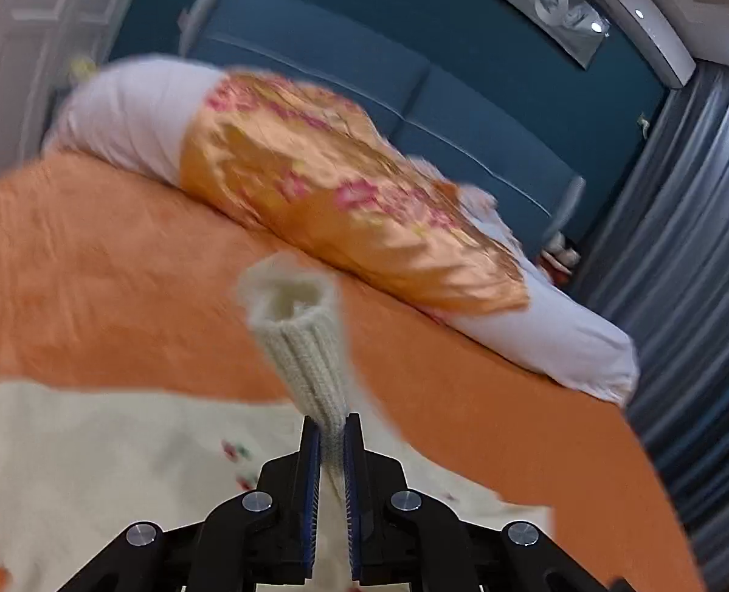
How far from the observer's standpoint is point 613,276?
165.2cm

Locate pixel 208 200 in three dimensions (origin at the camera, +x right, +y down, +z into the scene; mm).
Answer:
(-287, -184, 641)

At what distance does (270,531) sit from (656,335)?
6.026 ft

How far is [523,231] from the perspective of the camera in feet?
5.56

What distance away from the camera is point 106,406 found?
0.24m

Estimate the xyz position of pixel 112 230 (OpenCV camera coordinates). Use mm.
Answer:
(-353, -103, 437)

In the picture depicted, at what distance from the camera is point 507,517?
36.2cm

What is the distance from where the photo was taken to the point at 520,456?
51.3 cm

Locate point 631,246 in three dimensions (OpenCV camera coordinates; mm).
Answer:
(1404, -297, 1587)

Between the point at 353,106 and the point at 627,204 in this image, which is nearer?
the point at 353,106

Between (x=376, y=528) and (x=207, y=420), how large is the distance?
0.27m

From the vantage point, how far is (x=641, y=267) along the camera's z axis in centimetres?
149.0

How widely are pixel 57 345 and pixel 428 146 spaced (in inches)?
59.46

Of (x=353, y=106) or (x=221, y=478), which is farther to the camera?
(x=353, y=106)

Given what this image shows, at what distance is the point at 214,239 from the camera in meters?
0.56

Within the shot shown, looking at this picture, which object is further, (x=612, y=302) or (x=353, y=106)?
(x=612, y=302)

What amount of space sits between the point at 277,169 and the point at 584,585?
672 millimetres

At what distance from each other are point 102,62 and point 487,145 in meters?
1.74

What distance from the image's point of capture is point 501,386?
2.197 ft

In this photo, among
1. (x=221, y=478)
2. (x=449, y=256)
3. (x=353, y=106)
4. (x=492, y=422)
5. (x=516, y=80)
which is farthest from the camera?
(x=516, y=80)

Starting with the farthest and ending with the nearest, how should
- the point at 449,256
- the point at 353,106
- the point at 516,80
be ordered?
the point at 516,80 → the point at 353,106 → the point at 449,256

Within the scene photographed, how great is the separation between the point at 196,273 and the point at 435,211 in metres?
0.46

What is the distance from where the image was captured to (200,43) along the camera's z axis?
44.52 inches
